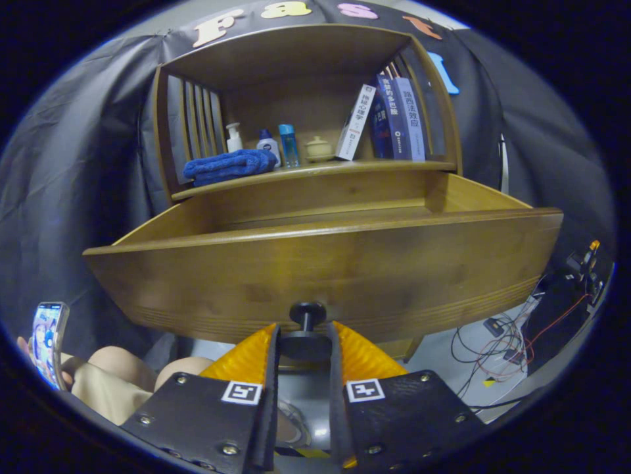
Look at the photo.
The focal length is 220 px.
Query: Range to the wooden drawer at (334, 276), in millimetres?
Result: 141 millimetres.
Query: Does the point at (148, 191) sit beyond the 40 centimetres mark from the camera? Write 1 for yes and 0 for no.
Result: 1
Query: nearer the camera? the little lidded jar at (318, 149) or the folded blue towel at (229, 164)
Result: The folded blue towel.
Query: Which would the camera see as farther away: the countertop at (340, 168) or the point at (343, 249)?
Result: The countertop at (340, 168).
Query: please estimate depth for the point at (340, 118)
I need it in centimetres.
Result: 58.8 centimetres.
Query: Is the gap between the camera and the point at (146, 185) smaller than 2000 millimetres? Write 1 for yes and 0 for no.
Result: 1
